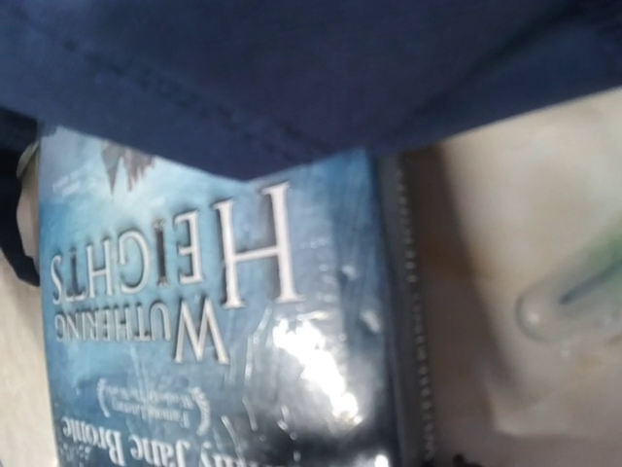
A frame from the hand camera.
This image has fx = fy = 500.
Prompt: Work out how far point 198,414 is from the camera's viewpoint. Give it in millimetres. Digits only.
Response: 112

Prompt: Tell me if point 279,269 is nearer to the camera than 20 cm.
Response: yes

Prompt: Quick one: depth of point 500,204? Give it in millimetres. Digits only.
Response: 91

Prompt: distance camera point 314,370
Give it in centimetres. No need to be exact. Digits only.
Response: 9

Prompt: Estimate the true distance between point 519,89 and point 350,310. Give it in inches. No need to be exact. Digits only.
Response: 2

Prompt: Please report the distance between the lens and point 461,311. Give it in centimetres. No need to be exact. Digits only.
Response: 9

